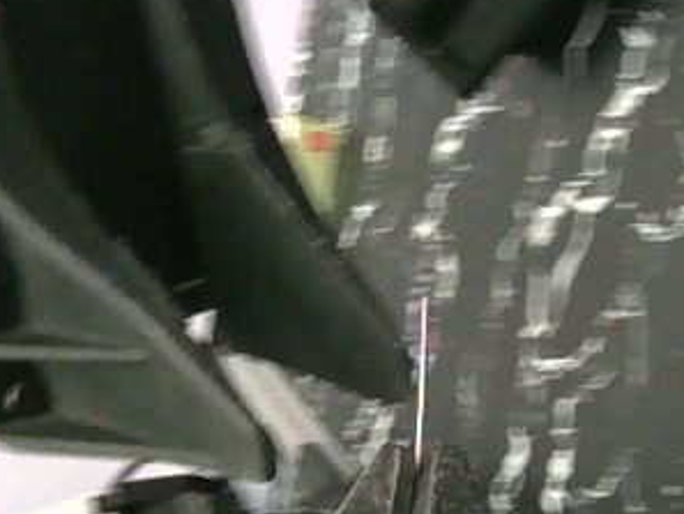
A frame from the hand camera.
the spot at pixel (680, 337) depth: 37.2 cm
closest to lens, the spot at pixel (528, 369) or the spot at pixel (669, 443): The spot at pixel (669, 443)
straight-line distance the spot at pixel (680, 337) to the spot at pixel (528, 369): 10.1 cm
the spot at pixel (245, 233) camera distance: 24.9 cm
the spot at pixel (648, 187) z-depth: 39.9 cm
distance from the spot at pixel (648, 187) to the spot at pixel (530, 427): 12.6 cm
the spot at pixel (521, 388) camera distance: 46.4 cm
